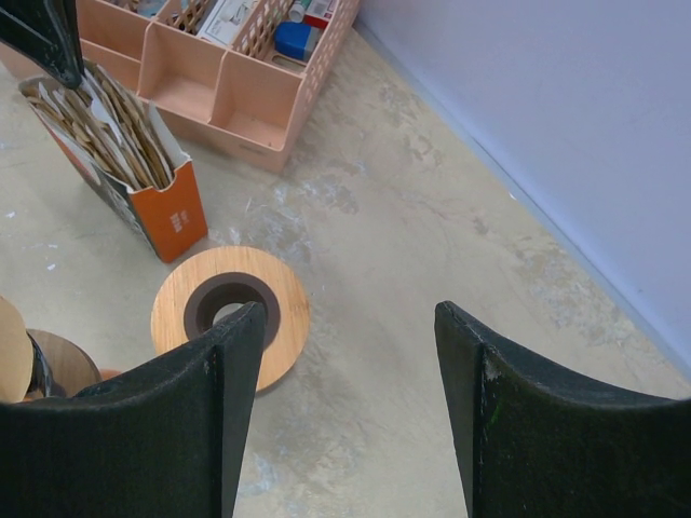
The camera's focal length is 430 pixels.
How far are the fingers' ends from the peach desk organizer at pixel (227, 99)? (in millimetres)
399 millimetres.

